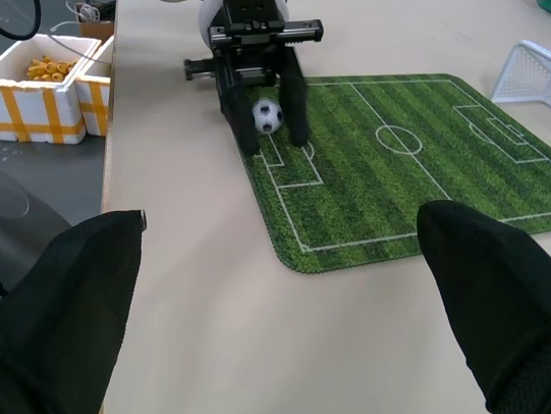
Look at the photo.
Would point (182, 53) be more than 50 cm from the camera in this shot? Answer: no
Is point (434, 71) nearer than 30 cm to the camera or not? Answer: no
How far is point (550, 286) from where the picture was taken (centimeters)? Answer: 6.4 cm
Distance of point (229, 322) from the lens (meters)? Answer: 0.169 m
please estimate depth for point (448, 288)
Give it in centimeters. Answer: 9.0 cm
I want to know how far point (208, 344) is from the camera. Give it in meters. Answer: 0.161 m
